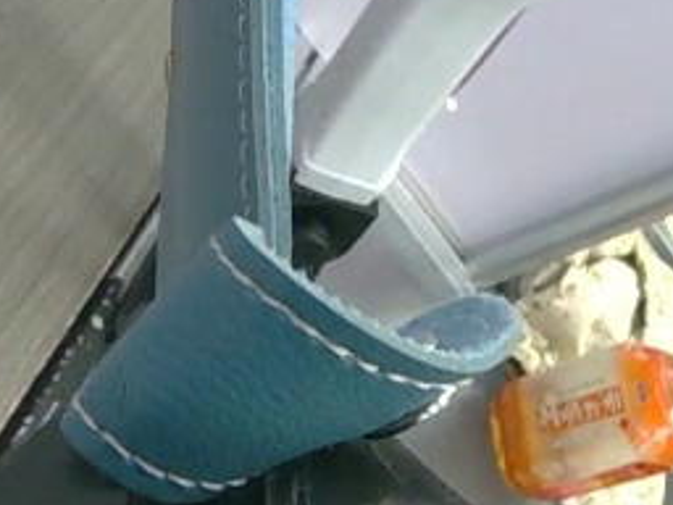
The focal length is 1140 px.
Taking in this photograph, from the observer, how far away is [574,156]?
0.979 m

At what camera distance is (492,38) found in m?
0.546

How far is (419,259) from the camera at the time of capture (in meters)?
0.996

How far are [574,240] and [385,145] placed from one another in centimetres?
45.2

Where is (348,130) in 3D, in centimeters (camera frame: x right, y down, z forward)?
(0.5, -6.5, 59.9)

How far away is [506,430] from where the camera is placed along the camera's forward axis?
0.979m

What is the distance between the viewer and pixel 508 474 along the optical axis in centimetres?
97.4

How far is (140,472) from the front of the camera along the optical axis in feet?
0.284

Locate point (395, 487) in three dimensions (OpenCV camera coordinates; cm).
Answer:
(0.4, 1.7, 8.5)

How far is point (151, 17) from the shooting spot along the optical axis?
81.1cm

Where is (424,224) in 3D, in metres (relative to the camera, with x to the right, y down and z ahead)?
(0.075, -0.026, 1.023)

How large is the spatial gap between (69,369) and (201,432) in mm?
562

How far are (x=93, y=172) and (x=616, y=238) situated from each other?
1.638 ft

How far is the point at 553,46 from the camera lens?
921 millimetres

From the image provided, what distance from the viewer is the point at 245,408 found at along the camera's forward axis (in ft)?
0.276

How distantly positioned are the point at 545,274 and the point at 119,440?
0.994 m
